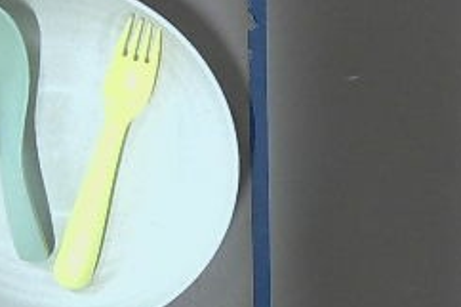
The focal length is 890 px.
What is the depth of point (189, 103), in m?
0.476
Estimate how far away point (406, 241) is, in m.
0.502
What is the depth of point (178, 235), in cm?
49.2
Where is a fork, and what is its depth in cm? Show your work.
Position in the image: (136, 52)
Edge pixels: (64, 284), (148, 21)
Size in the image = √((148 - 64)² + (284 - 21)²) = 276 px
Actual size ≈ 15.4 cm
Distance from the camera = focal length × actual size / size in the image = 890 × 15.4 / 276 = 49.7 cm
